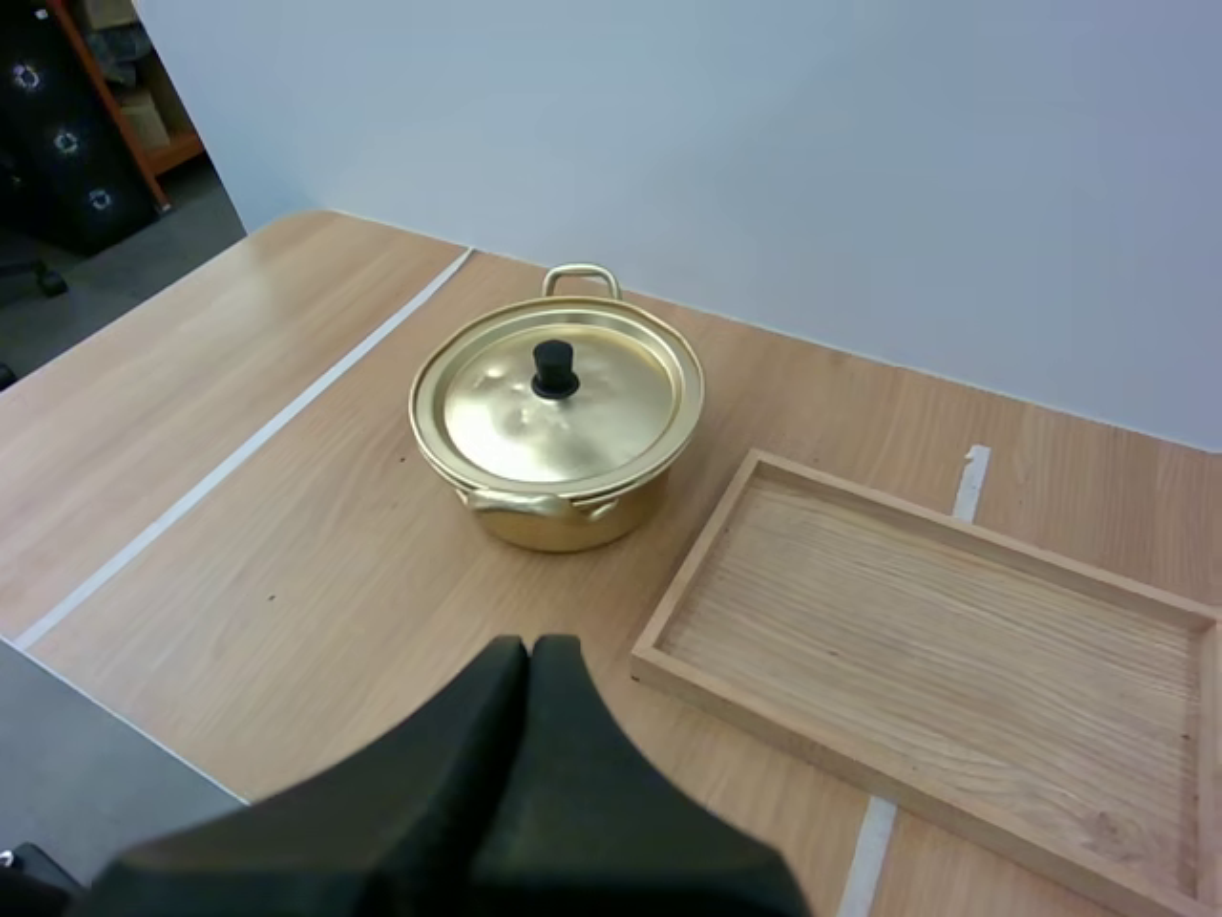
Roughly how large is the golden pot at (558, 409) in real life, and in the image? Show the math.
Real span ≈ 16.5 cm
Edges: (486, 316), (650, 512)
Span in pixels = √((650 - 486)² + (512 - 316)²) = 256 px
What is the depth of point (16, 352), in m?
1.807
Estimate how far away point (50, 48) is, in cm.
182.8
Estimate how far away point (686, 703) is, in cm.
37.3
